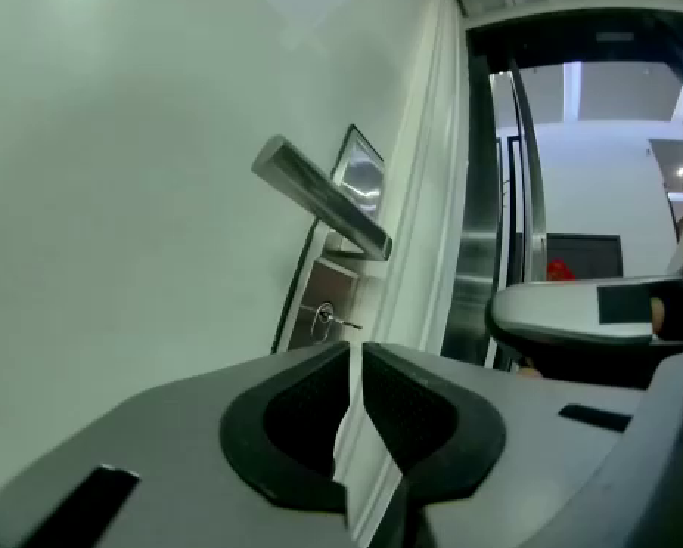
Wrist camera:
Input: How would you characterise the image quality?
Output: Somewhat soft, with wide-angle distortion
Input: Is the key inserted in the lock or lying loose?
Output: Inserted in the lock
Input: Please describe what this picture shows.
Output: A gripper is held in front of a pale door fitted with a metal lever handle and a lock with a key in it, with a bright room visible to the right.
Input: What is the depth value of the small key at <329, 318>?
Output: 21.6 centimeters
Input: What's the depth to the lever handle at <317, 197>?
Output: 12.5 centimeters
Input: Pick the nearer of the spot at <435, 39> and the spot at <217, 185>.
Output: the spot at <217, 185>
Input: Is the spot at <151, 207> or is the spot at <185, 327> the farther one from the camera?
Output: the spot at <185, 327>
